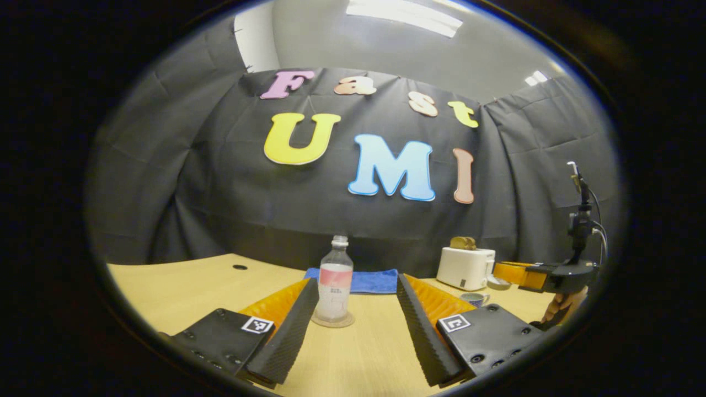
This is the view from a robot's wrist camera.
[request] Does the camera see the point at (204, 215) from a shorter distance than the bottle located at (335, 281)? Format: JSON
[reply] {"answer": false}
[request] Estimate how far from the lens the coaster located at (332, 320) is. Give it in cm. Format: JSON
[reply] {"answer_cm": 27.6}
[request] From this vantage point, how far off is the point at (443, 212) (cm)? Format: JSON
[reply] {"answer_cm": 71.3}
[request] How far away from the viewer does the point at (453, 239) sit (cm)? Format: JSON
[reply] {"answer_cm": 61.4}
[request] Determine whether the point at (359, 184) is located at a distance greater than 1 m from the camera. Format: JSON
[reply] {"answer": false}
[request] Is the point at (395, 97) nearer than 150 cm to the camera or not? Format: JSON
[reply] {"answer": true}
